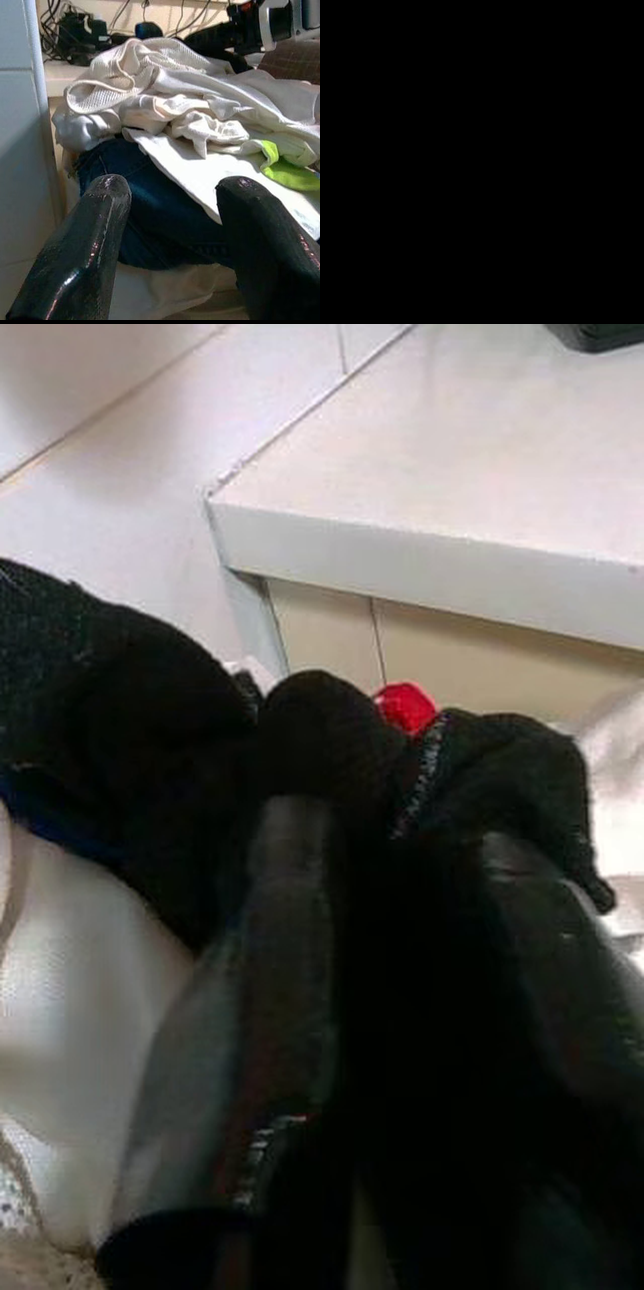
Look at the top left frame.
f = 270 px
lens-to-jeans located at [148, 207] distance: 22.6 centimeters.
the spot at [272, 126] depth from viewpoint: 27.5 centimeters.
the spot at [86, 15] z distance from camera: 91.0 centimeters.
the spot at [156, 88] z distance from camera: 30.1 centimeters.
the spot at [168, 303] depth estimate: 27.1 centimeters.
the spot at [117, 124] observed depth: 28.1 centimeters.
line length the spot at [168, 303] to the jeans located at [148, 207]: 11.5 centimeters.
